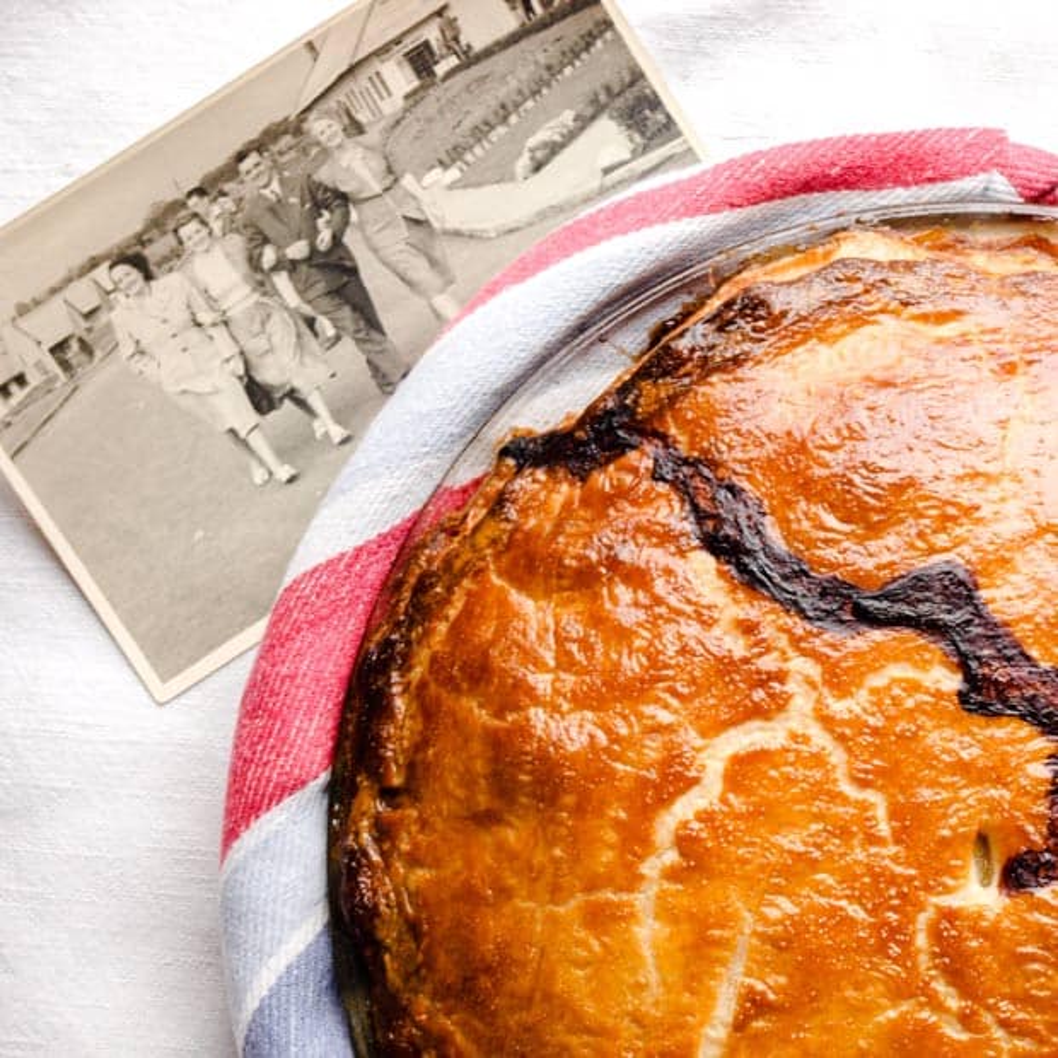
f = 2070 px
**Tell me how far it is between the baked pie at [734, 688] and the spot at pixel [785, 550].
[a] 0.3 cm [b] 3.1 cm [c] 1.4 cm [d] 0.7 cm**
[b] 3.1 cm

**From the camera, how far is the baked pie?
[a] 42.1 cm [b] 189.9 cm [c] 89.5 cm**
[a] 42.1 cm

**From the camera, how far is the spot at pixel [282, 517]?
[a] 17.2 cm [b] 30.7 cm [c] 54.8 cm**
[c] 54.8 cm

